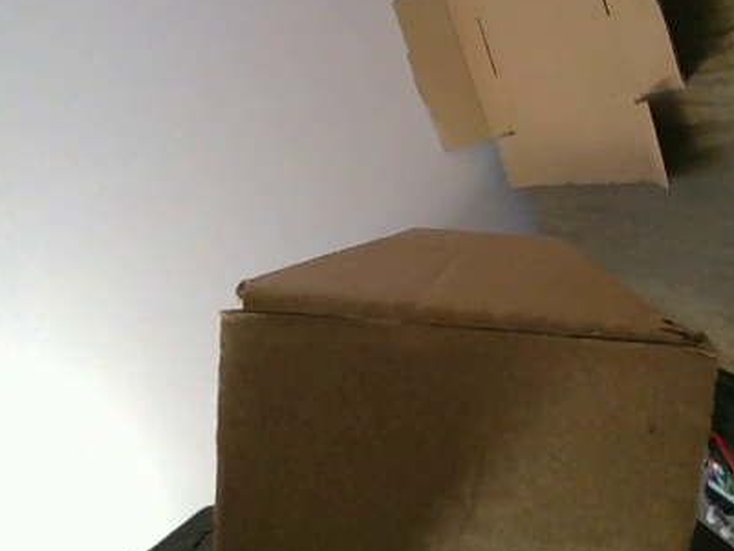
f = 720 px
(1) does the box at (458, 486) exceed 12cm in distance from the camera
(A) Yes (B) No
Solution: B
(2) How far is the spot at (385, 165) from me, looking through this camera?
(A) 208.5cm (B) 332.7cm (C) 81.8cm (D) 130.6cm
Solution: C
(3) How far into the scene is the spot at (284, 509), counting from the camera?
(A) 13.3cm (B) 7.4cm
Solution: B
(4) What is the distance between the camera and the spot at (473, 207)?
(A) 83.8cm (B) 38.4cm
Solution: A
